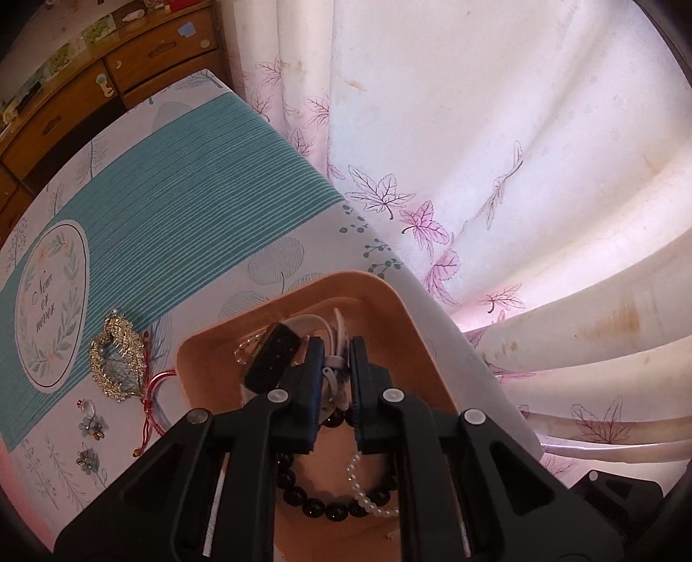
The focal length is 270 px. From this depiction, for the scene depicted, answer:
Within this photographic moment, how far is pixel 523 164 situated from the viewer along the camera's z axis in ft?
0.484

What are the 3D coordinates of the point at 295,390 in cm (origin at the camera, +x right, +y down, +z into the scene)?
(-1.5, 4.0, 8.1)

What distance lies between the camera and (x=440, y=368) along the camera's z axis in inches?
6.87

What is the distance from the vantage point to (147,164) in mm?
221

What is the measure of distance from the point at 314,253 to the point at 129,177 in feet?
0.775

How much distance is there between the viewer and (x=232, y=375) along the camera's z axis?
157 millimetres

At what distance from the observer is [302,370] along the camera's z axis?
93mm

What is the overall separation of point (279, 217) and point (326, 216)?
0.038 meters

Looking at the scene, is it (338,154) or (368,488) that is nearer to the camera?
(368,488)

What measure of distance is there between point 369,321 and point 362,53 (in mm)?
241

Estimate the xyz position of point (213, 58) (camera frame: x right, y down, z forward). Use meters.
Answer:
(-0.398, -0.677, 0.568)

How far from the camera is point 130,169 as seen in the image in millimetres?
218

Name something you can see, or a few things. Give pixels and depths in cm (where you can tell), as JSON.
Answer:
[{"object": "red cord bracelet", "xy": [150, 402]}, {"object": "black bead bracelet", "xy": [315, 508]}, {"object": "white pearl bracelet", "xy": [359, 489]}, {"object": "smartwatch", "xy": [272, 361], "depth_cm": 14.3}, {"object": "peach tray", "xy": [380, 294], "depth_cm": 15.3}, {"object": "wooden dresser", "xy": [86, 85]}]

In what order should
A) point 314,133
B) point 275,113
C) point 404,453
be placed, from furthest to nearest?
point 275,113
point 314,133
point 404,453

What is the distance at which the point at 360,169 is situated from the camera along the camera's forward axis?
0.343 m

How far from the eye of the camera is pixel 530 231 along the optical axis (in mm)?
162

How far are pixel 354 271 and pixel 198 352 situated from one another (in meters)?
0.104

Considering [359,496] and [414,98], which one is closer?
[359,496]
